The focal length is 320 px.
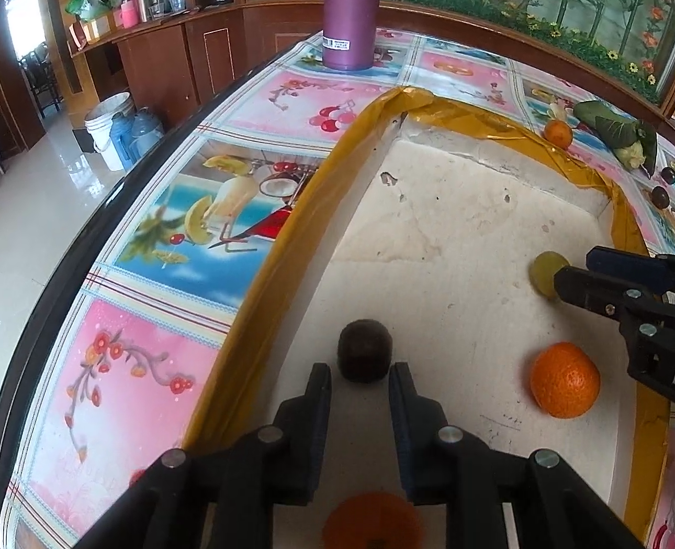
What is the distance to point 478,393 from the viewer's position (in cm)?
12.7

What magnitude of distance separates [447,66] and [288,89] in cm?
22.6

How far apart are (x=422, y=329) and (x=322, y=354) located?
0.156ft

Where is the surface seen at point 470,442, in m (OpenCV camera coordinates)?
(0.033, 0.041, 0.067)

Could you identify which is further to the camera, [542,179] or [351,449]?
[542,179]

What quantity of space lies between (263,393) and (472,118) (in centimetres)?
20.8

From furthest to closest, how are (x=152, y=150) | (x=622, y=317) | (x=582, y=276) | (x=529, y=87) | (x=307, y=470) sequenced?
1. (x=529, y=87)
2. (x=152, y=150)
3. (x=582, y=276)
4. (x=622, y=317)
5. (x=307, y=470)

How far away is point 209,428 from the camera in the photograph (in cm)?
8.4

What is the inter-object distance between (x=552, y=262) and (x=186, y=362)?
195mm

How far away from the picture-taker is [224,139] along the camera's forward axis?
0.229 metres

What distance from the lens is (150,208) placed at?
18.6 cm

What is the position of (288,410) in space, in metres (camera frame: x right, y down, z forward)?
(-0.015, 0.040, 0.088)

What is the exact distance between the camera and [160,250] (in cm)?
16.9

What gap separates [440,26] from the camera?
33.03 inches

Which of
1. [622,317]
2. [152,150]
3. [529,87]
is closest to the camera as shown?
[622,317]

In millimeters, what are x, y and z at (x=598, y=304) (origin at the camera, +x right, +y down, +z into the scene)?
(116, 12, 109)

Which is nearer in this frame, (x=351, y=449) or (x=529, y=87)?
(x=351, y=449)

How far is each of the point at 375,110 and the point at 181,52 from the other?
130.4 centimetres

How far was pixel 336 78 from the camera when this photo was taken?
1.012 ft

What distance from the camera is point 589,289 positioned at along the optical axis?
11.5 cm

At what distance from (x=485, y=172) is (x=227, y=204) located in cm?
17.8

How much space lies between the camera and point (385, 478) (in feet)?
0.353
